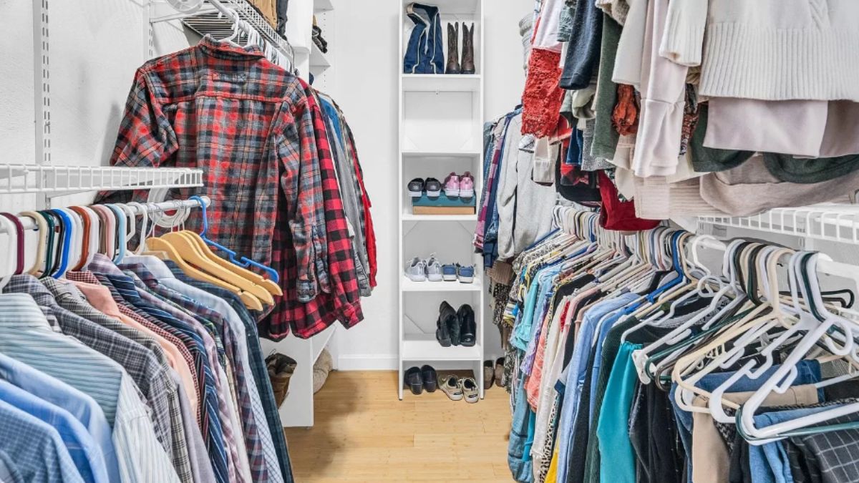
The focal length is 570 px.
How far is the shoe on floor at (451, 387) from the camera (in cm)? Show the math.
Edges: (451, 374), (451, 400)
Real size ≈ 13.6 cm
Size in pixels = 400 − 374 = 26 px
Depth = focal length × real size / size in pixels = 570 × 13.6 / 26 = 298.2 cm
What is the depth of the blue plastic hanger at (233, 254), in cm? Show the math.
Edges: (191, 196), (276, 284)
Real size ≈ 30.3 cm
Size in pixels = √((276 − 191)² + (284 − 196)²) = 122 px
Depth = focal length × real size / size in pixels = 570 × 30.3 / 122 = 141.6 cm
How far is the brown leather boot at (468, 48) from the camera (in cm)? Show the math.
Edges: (465, 23), (464, 73)
Real size ≈ 26.6 cm
Size in pixels = √((465 − 464)² + (73 − 23)²) = 50 px
Depth = focal length × real size / size in pixels = 570 × 26.6 / 50 = 303.2 cm
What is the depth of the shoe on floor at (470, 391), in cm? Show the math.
Edges: (467, 377), (472, 403)
Real size ≈ 13.7 cm
Size in pixels = √((472 − 467)² + (403 − 377)²) = 26 px
Depth = focal length × real size / size in pixels = 570 × 13.7 / 26 = 300.3 cm
